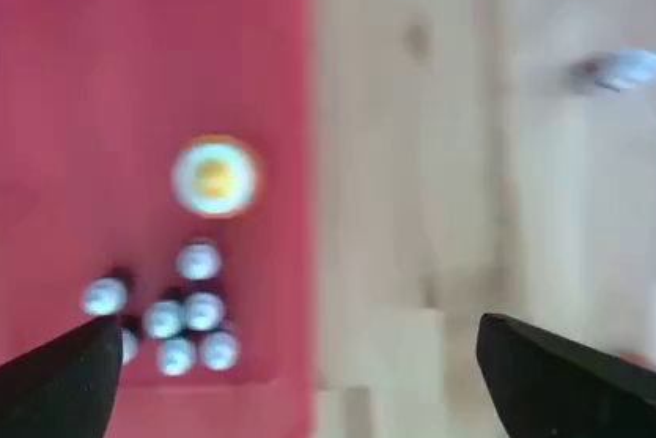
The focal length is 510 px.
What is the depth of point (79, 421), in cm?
8.5
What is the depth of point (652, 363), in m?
0.325
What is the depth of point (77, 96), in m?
0.279
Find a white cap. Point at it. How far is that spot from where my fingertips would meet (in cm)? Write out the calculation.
Where the fingertips would meet: at (316, 347), depth ≈ 10.9 cm
White cap: at (104, 296), depth ≈ 25.9 cm
Ahead = object depth - fingertip depth = 25.9 - 10.9 = 15.0 cm
Right of the fingertips ≈ -9.2 cm
Down from the fingertips ≈ 0.0 cm
Straight-line distance = √(ahead² + right² + down²) = √(15.0² + (-9.2)² + 0.0²) = 17.6 cm
